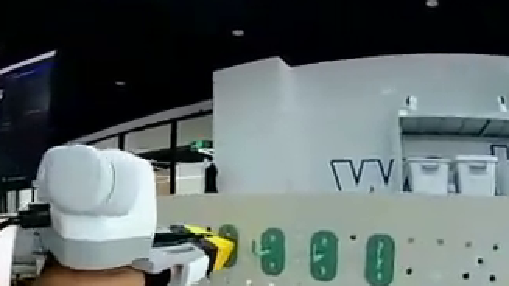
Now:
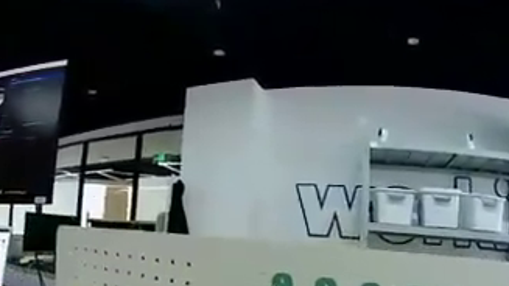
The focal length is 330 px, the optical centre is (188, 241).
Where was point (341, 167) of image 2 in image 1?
[372, 140]
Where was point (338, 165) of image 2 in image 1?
[369, 138]
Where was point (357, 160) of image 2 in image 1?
[388, 132]
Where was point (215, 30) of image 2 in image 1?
[233, 11]
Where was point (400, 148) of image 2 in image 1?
[431, 115]
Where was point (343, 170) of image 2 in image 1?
[374, 143]
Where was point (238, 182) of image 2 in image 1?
[271, 162]
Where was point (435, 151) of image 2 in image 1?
[466, 117]
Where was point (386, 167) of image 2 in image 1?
[420, 137]
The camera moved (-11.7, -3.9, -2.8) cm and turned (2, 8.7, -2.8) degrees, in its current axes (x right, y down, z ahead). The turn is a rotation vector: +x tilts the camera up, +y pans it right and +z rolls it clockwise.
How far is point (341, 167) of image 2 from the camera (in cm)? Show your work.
In image 1: (372, 140)
Lens distortion: too large to triangulate
Depth ≈ 256.8 cm
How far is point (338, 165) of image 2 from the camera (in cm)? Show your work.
In image 1: (369, 138)
Lens distortion: too large to triangulate
Depth ≈ 258.2 cm
